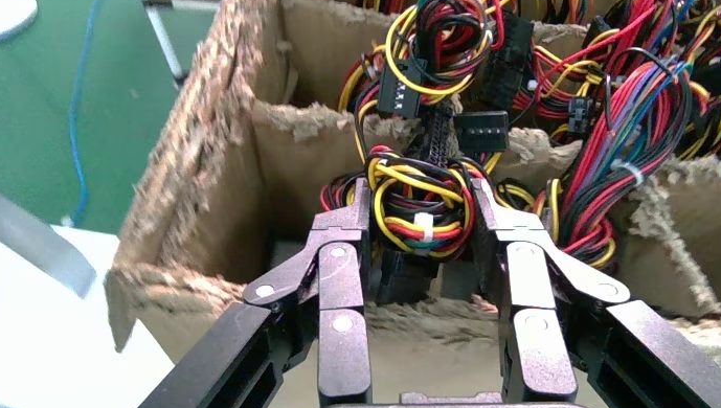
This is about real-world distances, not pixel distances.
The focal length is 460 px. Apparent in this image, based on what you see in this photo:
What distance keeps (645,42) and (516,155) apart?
7.8cm

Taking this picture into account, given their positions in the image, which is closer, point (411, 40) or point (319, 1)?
point (411, 40)

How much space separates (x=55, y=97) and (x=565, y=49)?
169.0 centimetres

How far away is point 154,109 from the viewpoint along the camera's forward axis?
1492mm

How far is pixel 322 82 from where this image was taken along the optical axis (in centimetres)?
28.7

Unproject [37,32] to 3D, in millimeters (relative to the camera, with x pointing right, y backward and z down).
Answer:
(-1148, -1670, -610)

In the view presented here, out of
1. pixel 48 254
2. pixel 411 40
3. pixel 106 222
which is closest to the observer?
pixel 411 40

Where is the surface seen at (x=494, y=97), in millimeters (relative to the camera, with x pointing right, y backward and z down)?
(76, -253, -60)

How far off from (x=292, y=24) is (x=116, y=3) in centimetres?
187.7

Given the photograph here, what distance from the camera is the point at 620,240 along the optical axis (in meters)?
0.206

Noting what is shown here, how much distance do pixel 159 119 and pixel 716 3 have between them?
4.923 ft

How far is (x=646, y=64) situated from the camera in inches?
7.48

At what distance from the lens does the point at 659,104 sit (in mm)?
191

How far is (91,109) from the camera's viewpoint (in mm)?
1489

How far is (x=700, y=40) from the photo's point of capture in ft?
0.755

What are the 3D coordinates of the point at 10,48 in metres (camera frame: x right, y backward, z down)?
(-1.203, -1.628, -0.538)

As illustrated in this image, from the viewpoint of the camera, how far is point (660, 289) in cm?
18.4

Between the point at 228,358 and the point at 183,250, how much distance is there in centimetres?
10.1

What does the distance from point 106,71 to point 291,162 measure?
5.371 ft

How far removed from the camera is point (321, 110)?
0.208 meters

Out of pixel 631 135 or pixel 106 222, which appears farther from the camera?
pixel 106 222

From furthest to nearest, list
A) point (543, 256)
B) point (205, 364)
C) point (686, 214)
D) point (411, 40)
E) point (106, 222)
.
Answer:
point (106, 222) > point (686, 214) > point (411, 40) > point (543, 256) > point (205, 364)

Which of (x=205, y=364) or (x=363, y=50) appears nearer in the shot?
(x=205, y=364)
